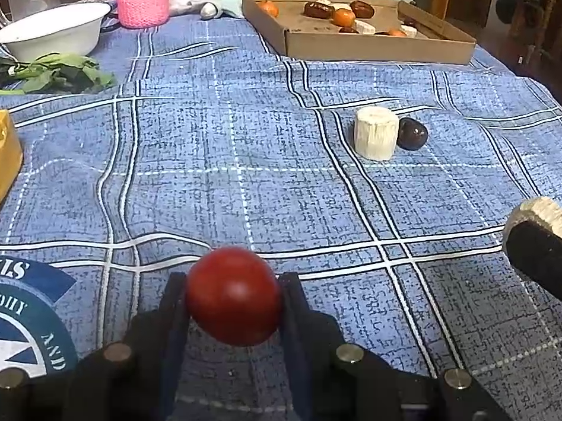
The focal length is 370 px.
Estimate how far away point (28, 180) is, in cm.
22.9
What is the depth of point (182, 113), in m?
0.278
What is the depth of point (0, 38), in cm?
34.3
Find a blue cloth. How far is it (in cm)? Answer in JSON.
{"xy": [220, 140], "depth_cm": 25.6}
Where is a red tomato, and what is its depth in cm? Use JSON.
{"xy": [233, 295], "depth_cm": 10.1}
